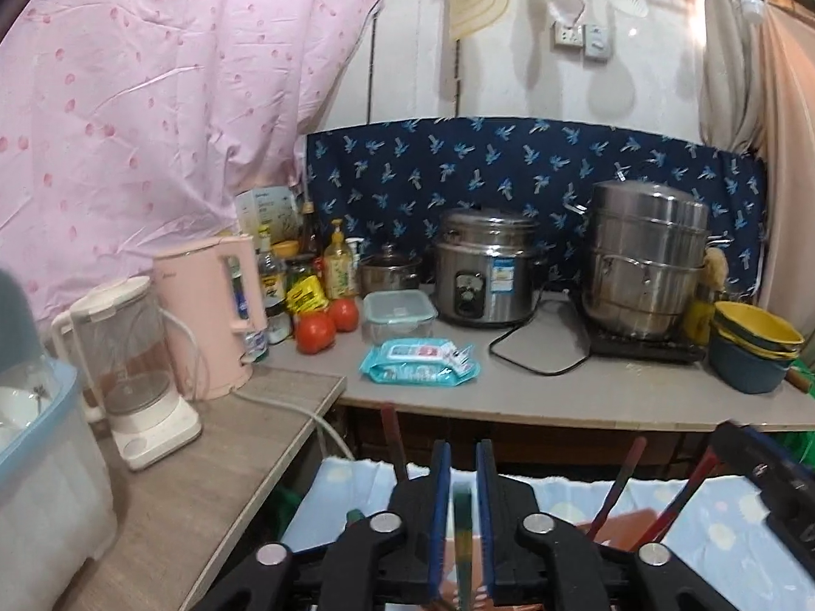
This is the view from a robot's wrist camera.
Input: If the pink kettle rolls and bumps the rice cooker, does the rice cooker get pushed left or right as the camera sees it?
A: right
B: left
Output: A
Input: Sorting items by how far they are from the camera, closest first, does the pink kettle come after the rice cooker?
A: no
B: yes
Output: A
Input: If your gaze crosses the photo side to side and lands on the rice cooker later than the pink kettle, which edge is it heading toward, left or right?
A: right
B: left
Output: A
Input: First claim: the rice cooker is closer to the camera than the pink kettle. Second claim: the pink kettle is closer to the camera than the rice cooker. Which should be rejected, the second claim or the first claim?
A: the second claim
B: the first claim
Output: B
